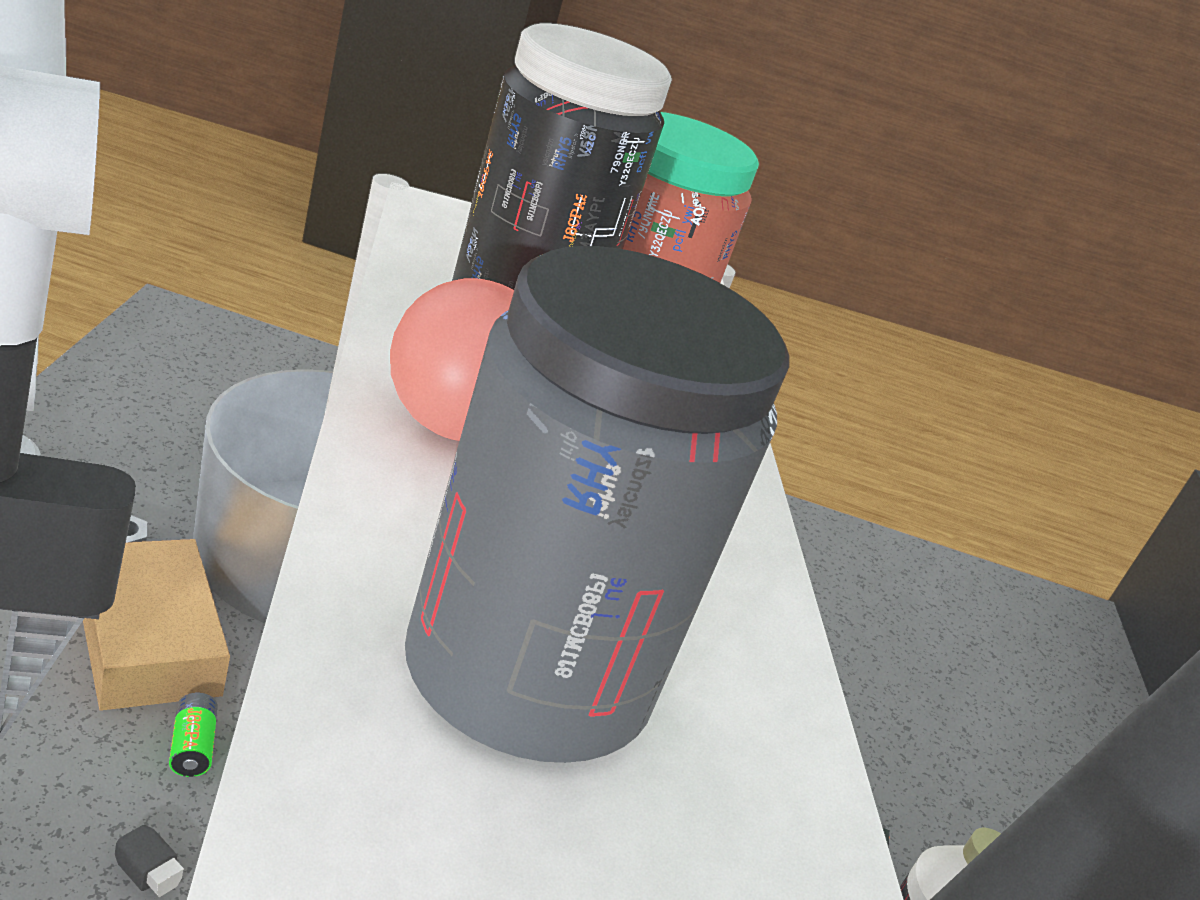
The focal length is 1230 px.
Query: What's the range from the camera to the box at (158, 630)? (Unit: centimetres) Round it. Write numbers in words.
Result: eighty-three centimetres
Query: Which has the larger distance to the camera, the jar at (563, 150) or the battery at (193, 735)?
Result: the battery
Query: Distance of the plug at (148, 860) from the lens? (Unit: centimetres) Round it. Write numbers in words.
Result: seventy-one centimetres
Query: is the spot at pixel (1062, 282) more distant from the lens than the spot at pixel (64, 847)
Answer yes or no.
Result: yes
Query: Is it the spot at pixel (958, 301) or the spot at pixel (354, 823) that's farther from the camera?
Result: the spot at pixel (958, 301)
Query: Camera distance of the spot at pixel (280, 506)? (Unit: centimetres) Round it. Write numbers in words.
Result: eighty-six centimetres
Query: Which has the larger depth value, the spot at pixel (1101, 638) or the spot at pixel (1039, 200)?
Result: the spot at pixel (1039, 200)
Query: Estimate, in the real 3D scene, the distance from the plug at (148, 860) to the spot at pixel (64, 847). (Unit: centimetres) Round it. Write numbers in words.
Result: six centimetres
